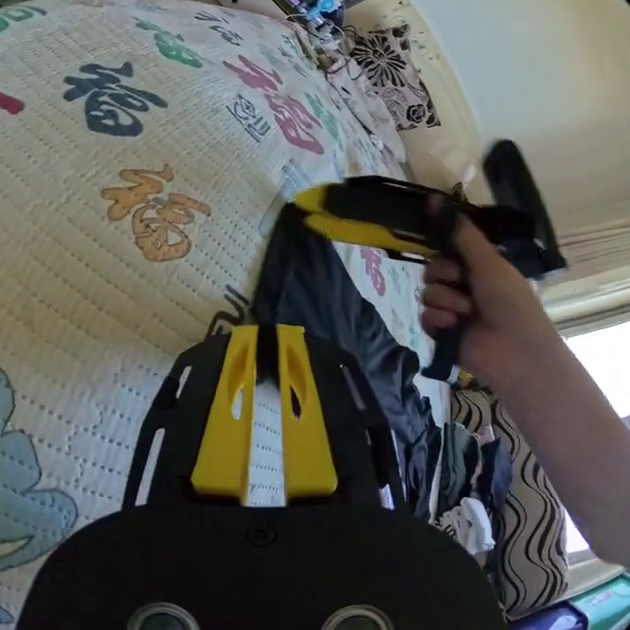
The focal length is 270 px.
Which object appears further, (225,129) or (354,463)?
(225,129)

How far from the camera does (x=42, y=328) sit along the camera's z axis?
96 millimetres

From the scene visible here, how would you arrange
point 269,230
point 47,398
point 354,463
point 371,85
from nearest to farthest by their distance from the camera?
point 354,463, point 47,398, point 269,230, point 371,85

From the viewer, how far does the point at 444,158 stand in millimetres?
1824

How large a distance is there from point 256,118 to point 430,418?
78.4 cm

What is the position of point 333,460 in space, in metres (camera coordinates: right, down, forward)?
(0.006, 0.039, 0.068)

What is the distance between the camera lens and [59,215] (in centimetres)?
10.9

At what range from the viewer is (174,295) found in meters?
0.172

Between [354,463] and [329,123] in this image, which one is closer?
[354,463]

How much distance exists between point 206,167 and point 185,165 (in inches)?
0.99

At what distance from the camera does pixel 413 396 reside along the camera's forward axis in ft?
1.850

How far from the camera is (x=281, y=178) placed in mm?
327

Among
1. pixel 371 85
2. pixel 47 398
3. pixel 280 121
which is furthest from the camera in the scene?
pixel 371 85

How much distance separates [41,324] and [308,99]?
726 millimetres

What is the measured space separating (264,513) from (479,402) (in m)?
1.711

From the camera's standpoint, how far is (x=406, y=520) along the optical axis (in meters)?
0.050

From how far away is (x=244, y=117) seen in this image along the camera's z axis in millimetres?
296

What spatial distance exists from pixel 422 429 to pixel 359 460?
653mm

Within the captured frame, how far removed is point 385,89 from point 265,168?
1.587 metres

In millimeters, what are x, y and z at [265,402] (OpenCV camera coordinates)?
(-41, 76, 226)

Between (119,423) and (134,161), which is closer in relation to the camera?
(119,423)

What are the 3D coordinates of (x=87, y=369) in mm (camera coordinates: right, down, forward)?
(-126, 30, 115)

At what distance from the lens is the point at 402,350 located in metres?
0.520
